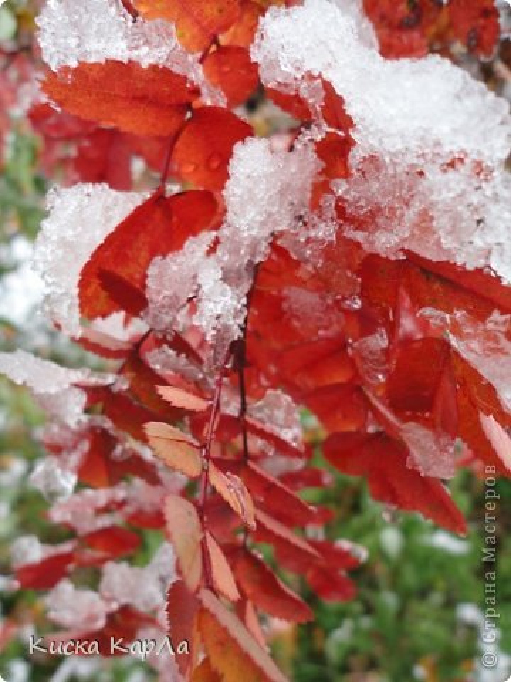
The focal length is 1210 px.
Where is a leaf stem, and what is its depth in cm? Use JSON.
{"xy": [205, 471], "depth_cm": 20.2}
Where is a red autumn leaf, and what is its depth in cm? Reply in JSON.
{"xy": [124, 95], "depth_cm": 21.7}
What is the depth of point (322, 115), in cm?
22.2
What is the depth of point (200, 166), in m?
0.234
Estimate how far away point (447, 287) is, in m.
0.207
